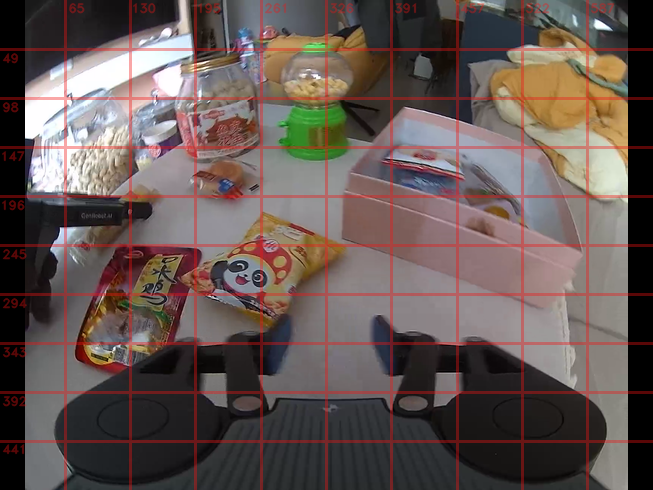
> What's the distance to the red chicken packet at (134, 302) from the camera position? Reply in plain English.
7.3 inches or so.
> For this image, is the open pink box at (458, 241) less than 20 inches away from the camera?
yep
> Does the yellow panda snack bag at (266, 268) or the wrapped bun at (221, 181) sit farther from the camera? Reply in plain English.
It's the wrapped bun.
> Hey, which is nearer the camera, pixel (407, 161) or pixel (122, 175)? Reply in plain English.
Pretty sure it's pixel (407, 161).
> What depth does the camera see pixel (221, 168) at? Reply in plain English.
11.5 inches.
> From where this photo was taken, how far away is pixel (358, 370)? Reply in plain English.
I'd estimate 6.6 inches.
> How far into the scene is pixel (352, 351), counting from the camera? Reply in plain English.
The camera is 6.9 inches from pixel (352, 351).
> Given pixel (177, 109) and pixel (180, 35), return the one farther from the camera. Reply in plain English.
Pixel (180, 35), by depth.
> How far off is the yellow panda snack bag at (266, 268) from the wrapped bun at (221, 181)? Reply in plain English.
Roughly 5.7 inches in a straight line.
